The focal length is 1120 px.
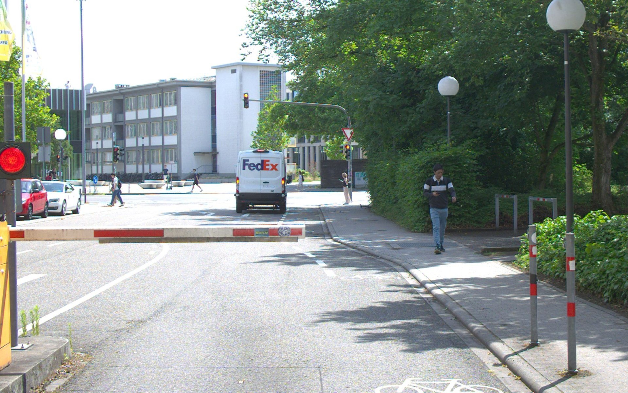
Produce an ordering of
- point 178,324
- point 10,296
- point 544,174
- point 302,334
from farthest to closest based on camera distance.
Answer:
point 544,174
point 178,324
point 302,334
point 10,296

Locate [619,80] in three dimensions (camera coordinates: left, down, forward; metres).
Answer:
(-8.48, -3.07, 30.97)

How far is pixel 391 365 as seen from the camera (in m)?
9.11

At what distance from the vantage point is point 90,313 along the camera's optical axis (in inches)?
490

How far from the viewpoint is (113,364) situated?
908 centimetres

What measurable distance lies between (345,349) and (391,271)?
8.11m

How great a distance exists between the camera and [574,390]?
7.86 meters

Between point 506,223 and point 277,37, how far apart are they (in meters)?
23.8

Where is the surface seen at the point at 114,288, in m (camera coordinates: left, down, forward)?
(2.67, 1.29, 15.17)

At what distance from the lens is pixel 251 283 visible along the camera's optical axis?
52.5ft

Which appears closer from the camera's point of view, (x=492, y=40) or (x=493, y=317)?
(x=493, y=317)

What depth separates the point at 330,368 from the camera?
9009mm

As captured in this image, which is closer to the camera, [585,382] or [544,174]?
[585,382]

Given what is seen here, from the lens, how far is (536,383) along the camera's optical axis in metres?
8.13

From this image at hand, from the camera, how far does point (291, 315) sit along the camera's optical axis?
40.5ft

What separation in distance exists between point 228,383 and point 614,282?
19.2 feet

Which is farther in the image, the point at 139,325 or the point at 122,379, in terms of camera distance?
the point at 139,325

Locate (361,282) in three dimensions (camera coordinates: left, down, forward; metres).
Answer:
(-0.72, 1.29, 16.14)

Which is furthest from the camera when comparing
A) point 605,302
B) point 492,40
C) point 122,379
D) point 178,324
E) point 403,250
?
point 492,40

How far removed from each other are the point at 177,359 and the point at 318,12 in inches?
1700

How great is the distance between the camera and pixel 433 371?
29.2 ft

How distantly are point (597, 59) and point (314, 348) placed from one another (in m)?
25.9

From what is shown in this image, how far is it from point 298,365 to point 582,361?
2274 millimetres
